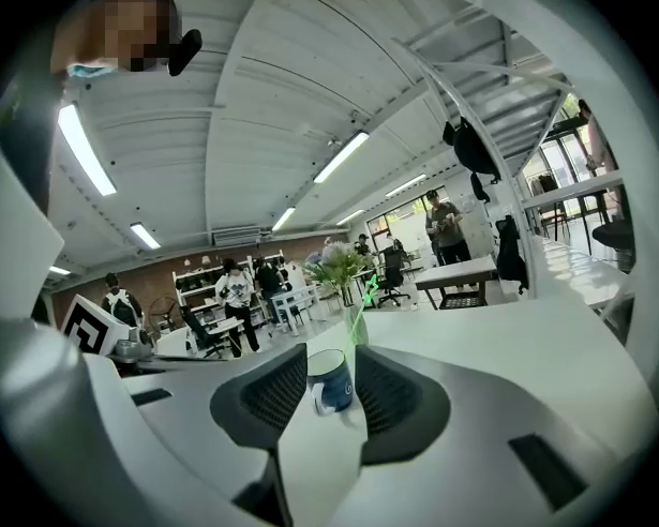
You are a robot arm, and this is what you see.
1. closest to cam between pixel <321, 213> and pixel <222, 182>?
pixel <222, 182>
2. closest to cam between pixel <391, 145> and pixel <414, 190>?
pixel <391, 145>
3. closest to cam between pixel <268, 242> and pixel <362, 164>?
pixel <362, 164>
